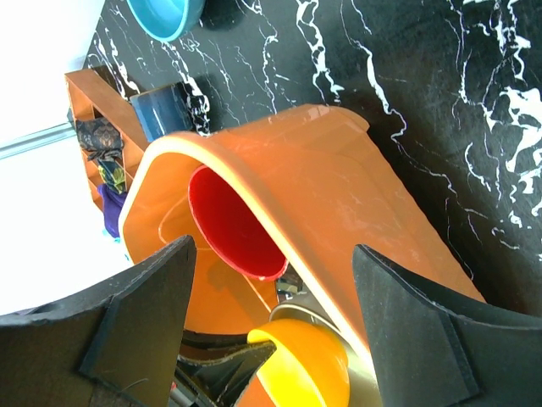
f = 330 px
Which side of the frame should the arm head for if it wants to touch the blue cup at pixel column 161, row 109: right or left?
left
A hand reaching in from which edge of the photo is less likely to knock the blue cup, left or right?
right
